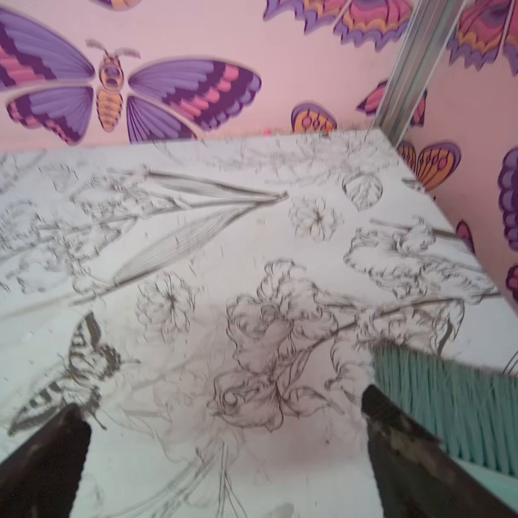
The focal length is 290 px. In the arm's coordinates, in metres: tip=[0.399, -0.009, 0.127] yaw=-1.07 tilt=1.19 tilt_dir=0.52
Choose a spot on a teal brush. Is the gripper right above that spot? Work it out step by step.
Teal brush: at (489, 404)
Spot straight below the gripper: (231, 473)
Gap right in the picture ≈ 0.175 m
Gap up in the picture ≈ 0.037 m
Picture right, in the arm's axes = (cos(yaw), sin(yaw)) = (cos(-1.07), sin(-1.07)) = (0.480, -0.877)
Picture up, in the arm's axes = (-sin(yaw), cos(yaw)) = (0.877, 0.480)
Move = gap right * picture right + gap up * picture up = 0.175 * (0.480, -0.877) + 0.037 * (0.877, 0.480) = (0.116, -0.136) m
New position = tip + move = (0.399, -0.009) + (0.116, -0.136) = (0.515, -0.145) m
Length of the move = sqrt(0.116^2 + (-0.136)^2) = 0.179 m
Lined up (within 0.02 m)? 0.179 >= 0.02, so no
